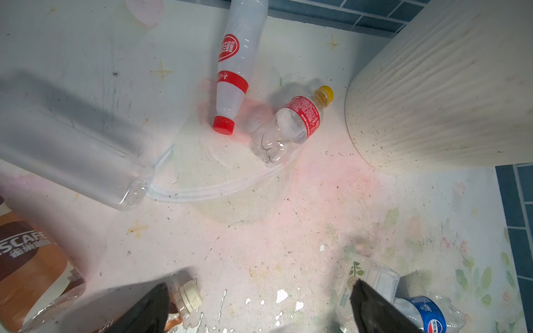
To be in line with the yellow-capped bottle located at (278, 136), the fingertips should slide 27 mm right.
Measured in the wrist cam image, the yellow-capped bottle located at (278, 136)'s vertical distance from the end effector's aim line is 13 mm up.
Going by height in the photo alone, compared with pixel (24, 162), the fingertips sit lower.
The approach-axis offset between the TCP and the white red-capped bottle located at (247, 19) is 279 mm.
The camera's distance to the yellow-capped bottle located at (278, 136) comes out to 282 mm.
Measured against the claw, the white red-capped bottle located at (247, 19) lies left.
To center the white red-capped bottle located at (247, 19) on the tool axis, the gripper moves 19 mm left and 159 mm up.
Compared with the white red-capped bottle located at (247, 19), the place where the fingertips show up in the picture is lower.
